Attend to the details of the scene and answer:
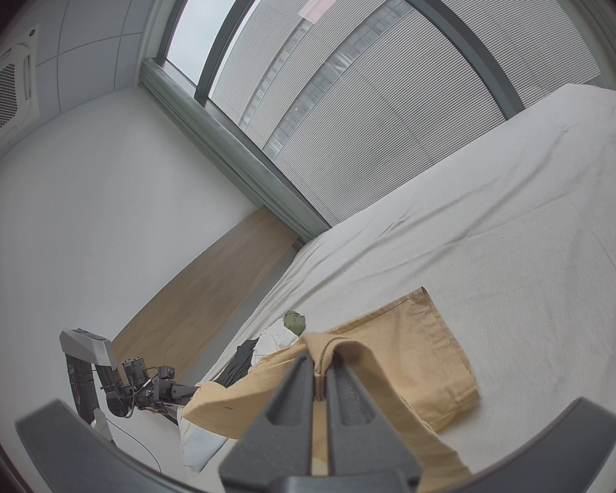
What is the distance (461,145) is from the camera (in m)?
0.740

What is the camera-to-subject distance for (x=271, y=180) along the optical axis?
52.15 inches

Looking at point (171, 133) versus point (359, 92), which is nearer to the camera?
point (359, 92)

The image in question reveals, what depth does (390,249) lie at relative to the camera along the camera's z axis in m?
0.510

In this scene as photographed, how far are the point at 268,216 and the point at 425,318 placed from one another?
1.374 m

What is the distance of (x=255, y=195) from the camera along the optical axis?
4.806 ft

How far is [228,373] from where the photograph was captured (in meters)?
0.566

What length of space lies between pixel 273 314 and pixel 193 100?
5.581 feet

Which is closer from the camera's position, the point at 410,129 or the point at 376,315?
the point at 376,315

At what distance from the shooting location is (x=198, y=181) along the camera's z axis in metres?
1.330

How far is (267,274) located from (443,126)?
4.511 feet

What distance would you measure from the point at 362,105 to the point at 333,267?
898 mm

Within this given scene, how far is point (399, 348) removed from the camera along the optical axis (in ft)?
0.814

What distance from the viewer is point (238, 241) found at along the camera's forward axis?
1.266 metres

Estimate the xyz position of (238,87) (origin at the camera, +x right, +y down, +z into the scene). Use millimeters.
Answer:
(-529, -1181, 1126)

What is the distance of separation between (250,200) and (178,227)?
2.033ft

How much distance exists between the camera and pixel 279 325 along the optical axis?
23.19 inches

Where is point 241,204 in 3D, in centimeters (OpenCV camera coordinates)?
(-54.5, -34.2, 149.0)

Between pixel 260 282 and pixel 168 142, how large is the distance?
137.7 cm

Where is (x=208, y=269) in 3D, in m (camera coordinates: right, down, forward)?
(-0.610, 0.136, 1.081)

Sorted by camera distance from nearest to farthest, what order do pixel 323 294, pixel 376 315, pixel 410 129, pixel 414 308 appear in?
pixel 414 308, pixel 376 315, pixel 323 294, pixel 410 129

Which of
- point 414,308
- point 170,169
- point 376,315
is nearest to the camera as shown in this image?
point 414,308

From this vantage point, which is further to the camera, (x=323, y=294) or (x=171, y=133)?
(x=171, y=133)
